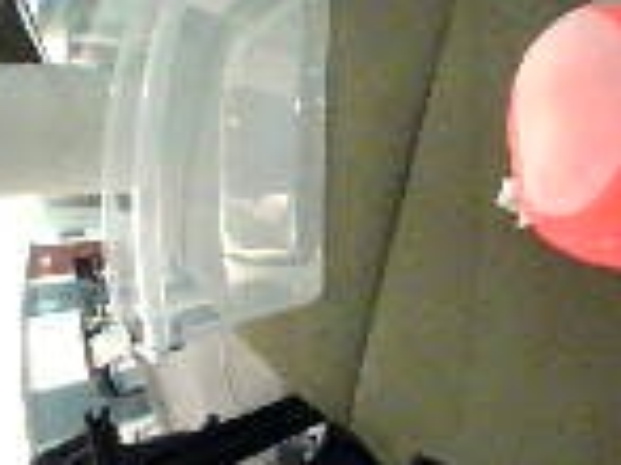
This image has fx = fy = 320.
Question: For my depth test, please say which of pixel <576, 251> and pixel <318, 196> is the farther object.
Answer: pixel <318, 196>

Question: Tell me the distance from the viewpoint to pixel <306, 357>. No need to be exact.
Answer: 15 in

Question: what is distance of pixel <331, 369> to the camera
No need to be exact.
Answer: 14 in

